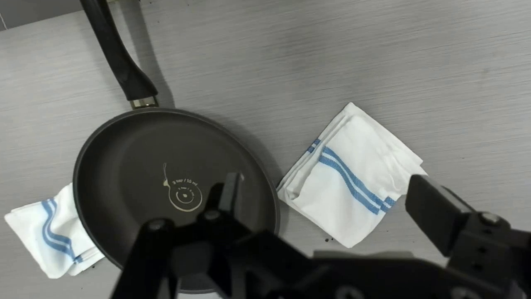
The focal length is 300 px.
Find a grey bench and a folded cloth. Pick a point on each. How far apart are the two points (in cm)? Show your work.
Grey bench: at (415, 62), depth ≈ 39.0 cm
Folded cloth: at (352, 174), depth ≈ 43.4 cm
Gap across the image ≈ 16.1 cm
Depth gap = 43.4 - 39.0 = 4.4 cm
Total distance = sqrt(gap across the image^2 + depth gap^2) = sqrt(16.1^2 + 4.4^2) = 16.7 cm
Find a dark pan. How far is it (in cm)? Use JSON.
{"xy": [149, 154], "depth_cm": 48.4}
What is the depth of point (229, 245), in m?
0.100
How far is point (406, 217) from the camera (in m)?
0.473
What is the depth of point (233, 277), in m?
0.102
